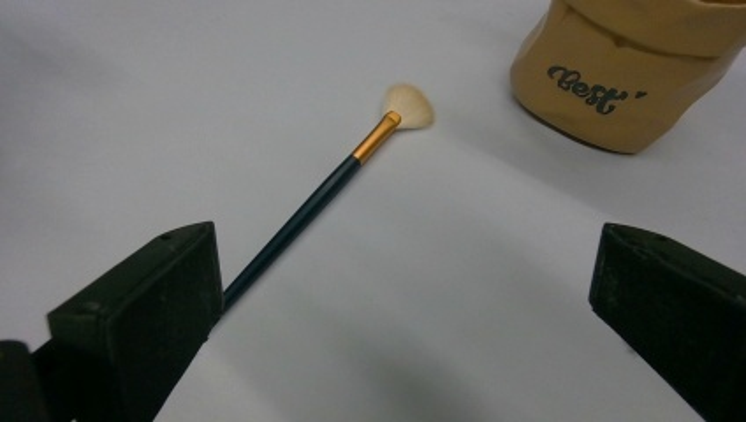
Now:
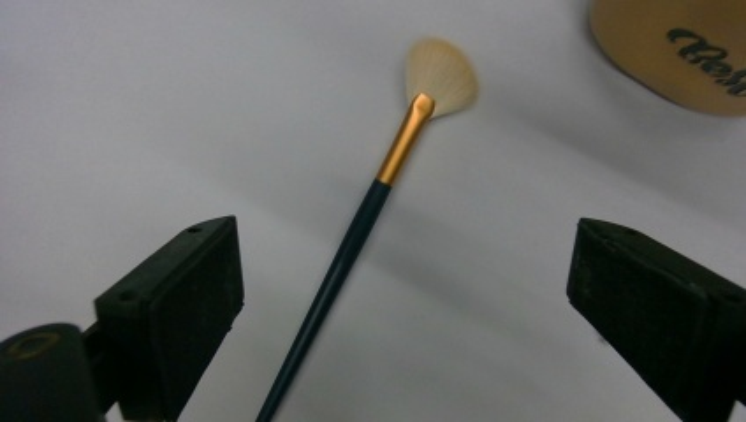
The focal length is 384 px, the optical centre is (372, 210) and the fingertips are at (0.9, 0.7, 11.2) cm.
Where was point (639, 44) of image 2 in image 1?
[537, 87]
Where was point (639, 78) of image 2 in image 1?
[547, 119]
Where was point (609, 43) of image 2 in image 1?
[522, 94]
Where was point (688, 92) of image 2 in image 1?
[576, 119]
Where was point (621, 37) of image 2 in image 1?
[527, 86]
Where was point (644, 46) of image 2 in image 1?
[540, 88]
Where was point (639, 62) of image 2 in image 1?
[541, 102]
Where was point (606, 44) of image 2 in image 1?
[523, 99]
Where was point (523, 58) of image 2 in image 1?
[467, 105]
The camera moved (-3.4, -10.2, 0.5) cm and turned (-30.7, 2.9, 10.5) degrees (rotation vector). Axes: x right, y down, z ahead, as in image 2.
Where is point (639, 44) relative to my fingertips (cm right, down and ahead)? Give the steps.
Match in image 1: (537, 87)
Lens distortion: small
Without the rotation = (537, 87) rotated by (30.7, -2.9, -10.5) degrees = (524, -261)
Shift in y = -261 - 44 = -305 px
Pixels from centre = -261 - 210 = -471 px
Depth = (focal length × move down - pixels from centre × move ahead) / shift = (384 × (-10.2) - (-471) × 0.5) / (-305) = (-3916.8 - (-235.5)) / (-305) = -3681.3 / (-305) = 12.1 cm
Right of the camera = (x - centre x) × depth / focal length = (639 - 372) × 12.1 / 384 = 8.4 cm
Down from the camera = (y - centre y) × depth / focal length = (44 - 210) × 12.1 / 384 = -5.2 cm
Offset = (right, down, depth) - fingertips = (8.4, -5.2, 12.1) - (0.9, 0.7, 11.2) = (7.5, -5.9, 0.9) cm
Between the fingers? no
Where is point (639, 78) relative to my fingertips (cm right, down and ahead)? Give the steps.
Match in image 1: (547, 119)
Lens distortion: small
Without the rotation = (547, 119) rotated by (30.7, -2.9, -10.5) degrees = (535, -200)
Shift in y = -200 - 78 = -278 px
Pixels from centre = -200 - 210 = -410 px
Depth = (focal length × move down - pixels from centre × move ahead) / shift = (384 × (-10.2) - (-410) × 0.5) / (-278) = (-3916.8 - (-205)) / (-278) = -3711.8 / (-278) = 13.4 cm
Right of the camera = (x - centre x) × depth / focal length = (639 - 372) × 13.4 / 384 = 9.3 cm
Down from the camera = (y - centre y) × depth / focal length = (78 - 210) × 13.4 / 384 = -4.6 cm
Offset = (right, down, depth) - fingertips = (9.3, -4.6, 13.4) - (0.9, 0.7, 11.2) = (8.4, -5.3, 2.2) cm
Between the fingers? no
